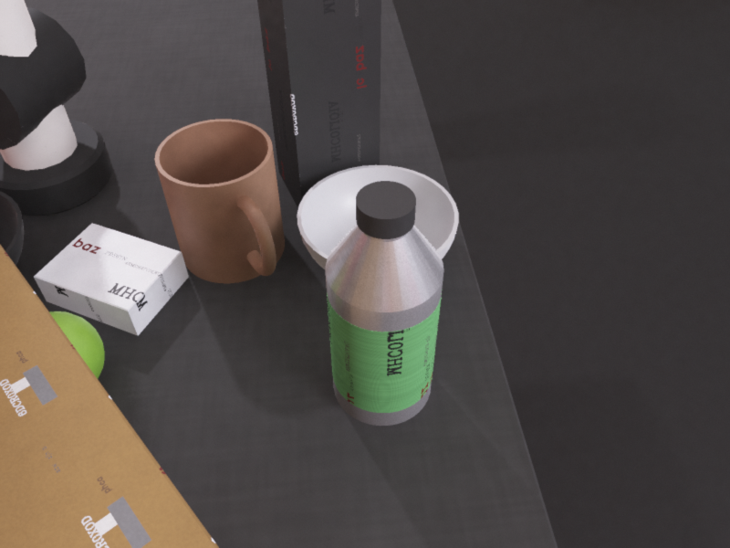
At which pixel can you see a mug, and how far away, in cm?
(226, 205), 44.8 cm

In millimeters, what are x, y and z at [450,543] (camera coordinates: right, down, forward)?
(47, 149, 361)

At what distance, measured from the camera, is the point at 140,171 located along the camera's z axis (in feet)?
1.973

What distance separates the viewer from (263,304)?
1.594ft

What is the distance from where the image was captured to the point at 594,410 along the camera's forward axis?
3.768 feet

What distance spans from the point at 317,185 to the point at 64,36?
9.27 inches

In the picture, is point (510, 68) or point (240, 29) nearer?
point (240, 29)

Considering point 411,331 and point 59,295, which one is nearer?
point 411,331

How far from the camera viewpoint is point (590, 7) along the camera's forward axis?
2.285m

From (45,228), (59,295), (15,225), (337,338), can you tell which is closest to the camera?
(337,338)

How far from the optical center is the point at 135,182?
1.936 ft

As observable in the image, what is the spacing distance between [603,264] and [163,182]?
45.38 inches

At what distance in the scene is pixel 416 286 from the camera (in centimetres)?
33.6

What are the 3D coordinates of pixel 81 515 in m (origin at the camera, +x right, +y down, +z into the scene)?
(-0.065, 0.056, 0.150)

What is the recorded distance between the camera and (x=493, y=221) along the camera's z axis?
1501 millimetres

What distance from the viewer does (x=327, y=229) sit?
20.52 inches

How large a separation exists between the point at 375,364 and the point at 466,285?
15.4cm

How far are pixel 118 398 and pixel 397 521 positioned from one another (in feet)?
0.651
